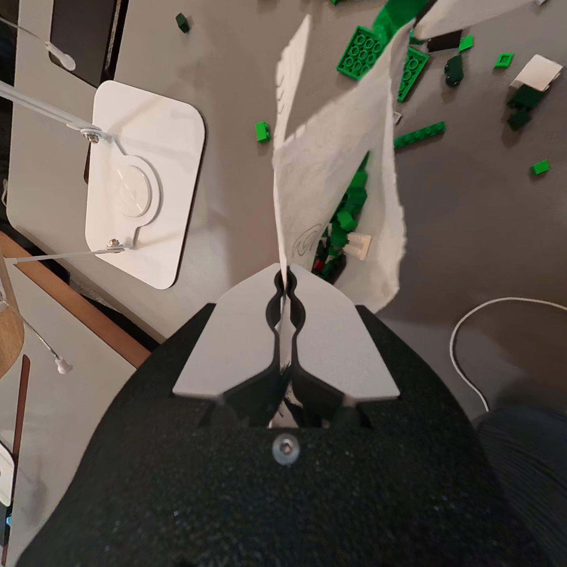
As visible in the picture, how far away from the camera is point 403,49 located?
72 millimetres

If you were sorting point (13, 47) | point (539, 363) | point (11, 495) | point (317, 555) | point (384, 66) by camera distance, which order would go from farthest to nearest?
point (13, 47) → point (11, 495) → point (539, 363) → point (384, 66) → point (317, 555)

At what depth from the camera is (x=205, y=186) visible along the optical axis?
278 mm

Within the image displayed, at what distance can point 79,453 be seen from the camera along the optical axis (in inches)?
16.37

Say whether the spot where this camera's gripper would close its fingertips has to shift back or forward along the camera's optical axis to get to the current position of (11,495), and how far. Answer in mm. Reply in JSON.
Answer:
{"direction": "forward", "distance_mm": 418}

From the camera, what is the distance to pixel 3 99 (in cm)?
125.6

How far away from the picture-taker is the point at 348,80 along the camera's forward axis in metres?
0.210

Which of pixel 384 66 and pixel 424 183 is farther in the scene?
pixel 424 183

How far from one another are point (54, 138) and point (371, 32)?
1.385 ft

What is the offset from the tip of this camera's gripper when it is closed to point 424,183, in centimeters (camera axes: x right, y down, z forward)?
(12.3, -7.8, 6.4)

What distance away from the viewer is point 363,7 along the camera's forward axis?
7.72 inches

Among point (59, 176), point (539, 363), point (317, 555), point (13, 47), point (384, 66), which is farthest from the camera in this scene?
point (13, 47)

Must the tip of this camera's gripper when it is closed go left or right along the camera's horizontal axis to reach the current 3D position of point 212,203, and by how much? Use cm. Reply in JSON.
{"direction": "left", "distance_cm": 8.4}

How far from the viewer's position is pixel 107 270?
36.0 cm

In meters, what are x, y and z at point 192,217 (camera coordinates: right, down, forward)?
(-0.111, -0.081, 0.292)

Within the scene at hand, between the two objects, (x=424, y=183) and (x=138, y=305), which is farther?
(x=138, y=305)

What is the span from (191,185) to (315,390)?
283 mm

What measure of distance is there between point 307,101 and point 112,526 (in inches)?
11.26

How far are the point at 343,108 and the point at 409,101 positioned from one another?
170 mm

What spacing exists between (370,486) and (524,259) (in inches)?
9.63

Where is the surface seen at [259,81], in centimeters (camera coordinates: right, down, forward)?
(-2.4, -19.9, 23.5)

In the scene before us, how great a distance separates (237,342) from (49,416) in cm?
56.9

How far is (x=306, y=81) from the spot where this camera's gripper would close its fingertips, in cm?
19.5

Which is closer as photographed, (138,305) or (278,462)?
(278,462)

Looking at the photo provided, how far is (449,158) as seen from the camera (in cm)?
19.9

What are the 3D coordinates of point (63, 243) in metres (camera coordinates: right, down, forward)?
(-0.350, -0.064, 0.379)

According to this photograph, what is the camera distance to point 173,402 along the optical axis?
6.2 centimetres
